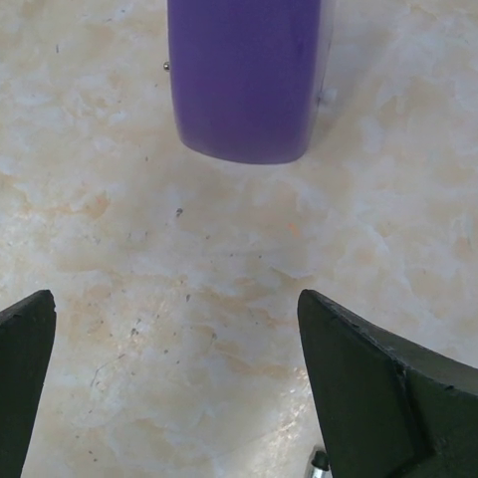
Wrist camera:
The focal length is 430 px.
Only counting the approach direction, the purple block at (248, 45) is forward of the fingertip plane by 10.8 cm.
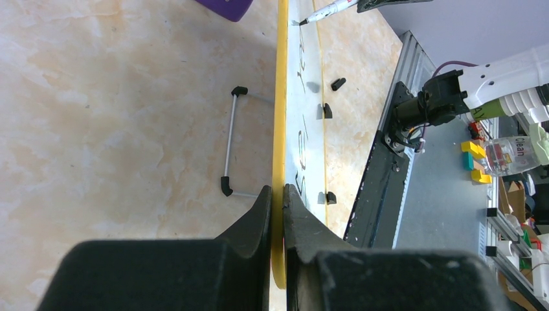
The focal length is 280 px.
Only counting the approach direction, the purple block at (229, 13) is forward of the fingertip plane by 34.4 cm.
